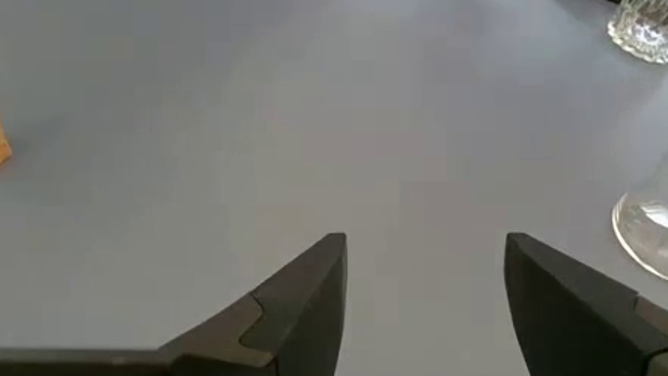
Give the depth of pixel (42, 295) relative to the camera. Looks like 7.7 inches.
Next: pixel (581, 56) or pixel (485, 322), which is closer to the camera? Going with pixel (485, 322).
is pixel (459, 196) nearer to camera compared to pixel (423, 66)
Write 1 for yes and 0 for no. 1
